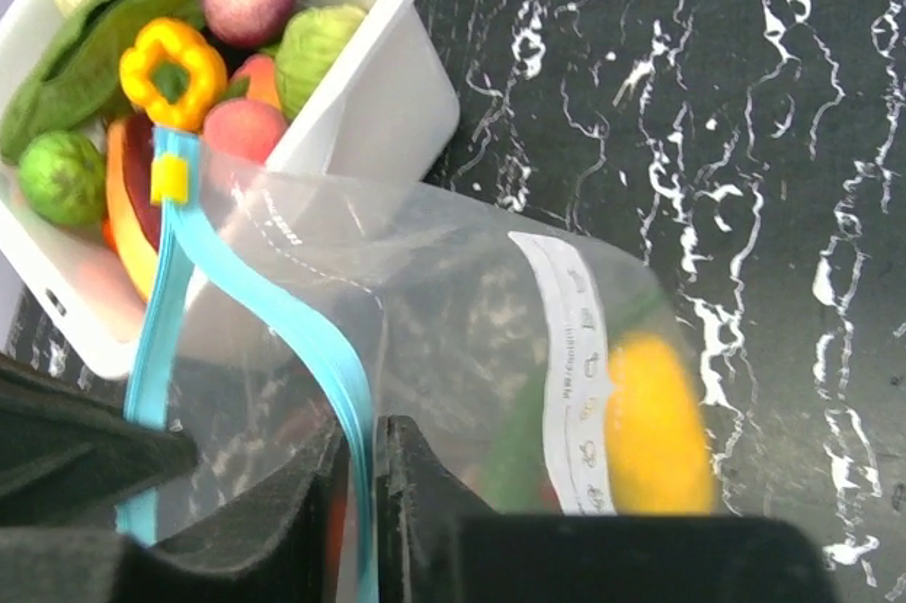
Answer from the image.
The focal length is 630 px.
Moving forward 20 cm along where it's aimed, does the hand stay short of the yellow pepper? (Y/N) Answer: Y
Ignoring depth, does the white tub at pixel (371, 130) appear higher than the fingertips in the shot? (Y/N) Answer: Y.
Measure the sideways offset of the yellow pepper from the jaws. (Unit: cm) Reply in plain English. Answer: The lateral shift required before the jaws line up with the yellow pepper is 14.8 cm left.
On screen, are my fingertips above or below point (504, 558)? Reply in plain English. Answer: In the image, the fingertips are above point (504, 558).
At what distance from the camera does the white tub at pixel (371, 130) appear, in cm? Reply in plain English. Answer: The distance between the lens and the white tub is 39.3 cm.
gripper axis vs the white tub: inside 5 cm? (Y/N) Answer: N
